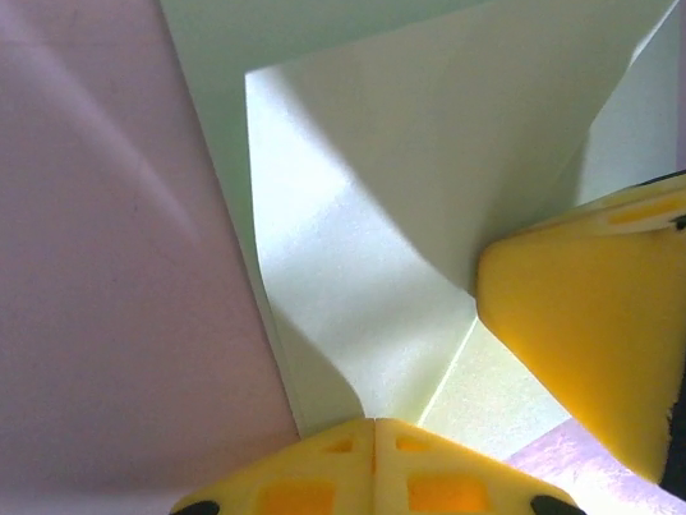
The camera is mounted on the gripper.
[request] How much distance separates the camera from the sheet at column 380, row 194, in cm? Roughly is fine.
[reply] 8cm
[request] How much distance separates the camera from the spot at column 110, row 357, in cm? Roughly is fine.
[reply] 7cm
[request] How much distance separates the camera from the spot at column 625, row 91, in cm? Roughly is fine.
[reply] 10cm
